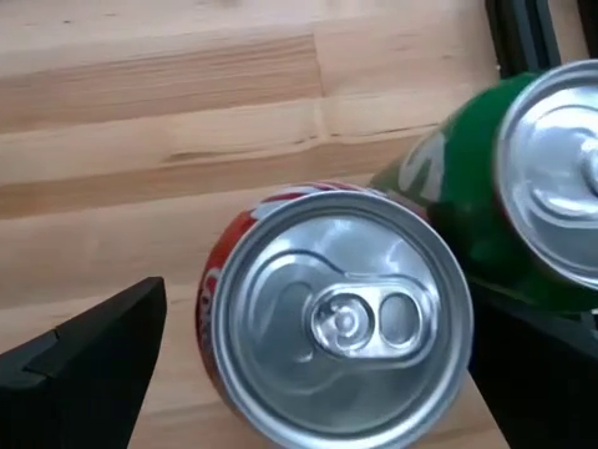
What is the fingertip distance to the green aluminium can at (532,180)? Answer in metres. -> 0.057 m
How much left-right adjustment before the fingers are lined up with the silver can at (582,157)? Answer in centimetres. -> right by 5.6 cm
